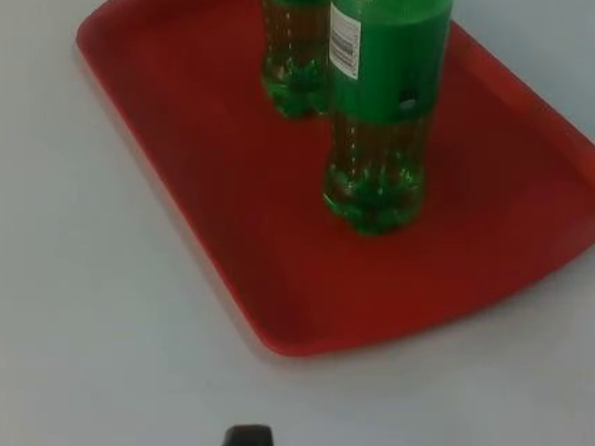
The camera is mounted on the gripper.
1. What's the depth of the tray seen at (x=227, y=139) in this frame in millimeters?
573
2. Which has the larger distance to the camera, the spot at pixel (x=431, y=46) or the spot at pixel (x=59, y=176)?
spot at pixel (x=59, y=176)
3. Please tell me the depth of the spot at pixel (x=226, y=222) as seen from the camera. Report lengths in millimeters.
522
